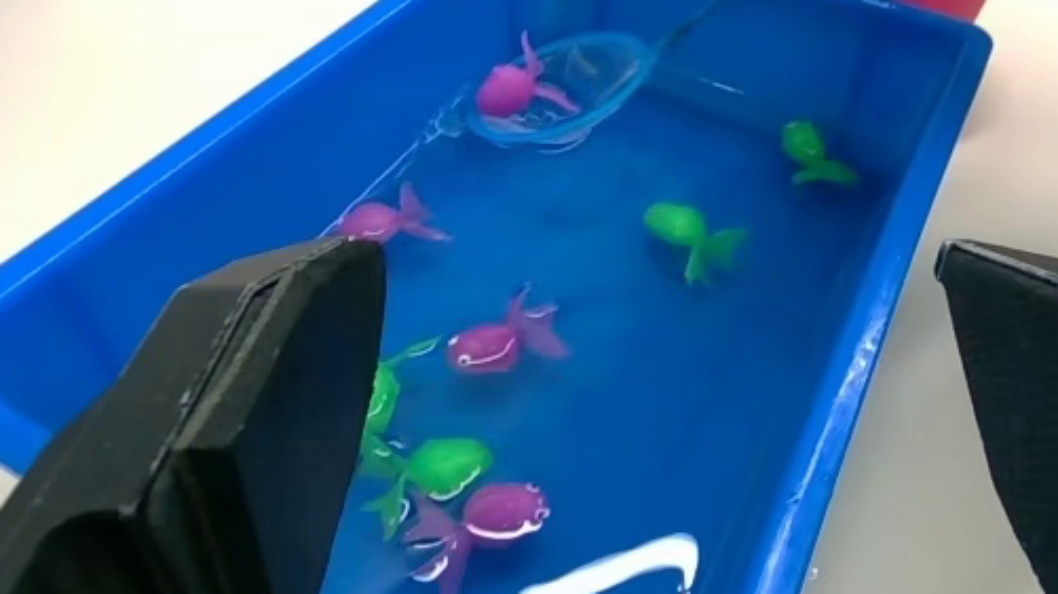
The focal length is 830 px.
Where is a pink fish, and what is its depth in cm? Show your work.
Position in the image: (488, 345)
Endpoints: (448, 343), (551, 320)
Apparent span = √((551 - 448)² + (343 - 320)²) = 106 px
Physical span ≈ 3.5 cm
Distance from the camera = focal length × physical span / apparent span = 830 × 3.5 / 106 = 27.4 cm
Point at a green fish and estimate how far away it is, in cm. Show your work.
Position in the image: (676, 223)
Endpoints: (646, 226), (732, 263)
Apparent span = √((732 - 646)² + (263 - 226)²) = 94 px
Physical span ≈ 3.4 cm
Distance from the camera = focal length × physical span / apparent span = 830 × 3.4 / 94 = 30.0 cm
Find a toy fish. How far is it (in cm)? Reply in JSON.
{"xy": [503, 512], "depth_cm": 21.5}
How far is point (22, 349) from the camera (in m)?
0.189
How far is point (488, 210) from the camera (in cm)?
31.2
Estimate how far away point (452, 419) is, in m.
0.244
